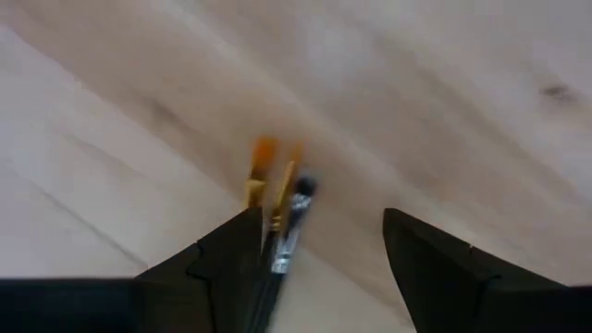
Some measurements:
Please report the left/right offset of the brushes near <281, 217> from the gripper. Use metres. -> Left 0.016 m
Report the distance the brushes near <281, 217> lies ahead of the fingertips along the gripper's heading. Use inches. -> 0.2 in
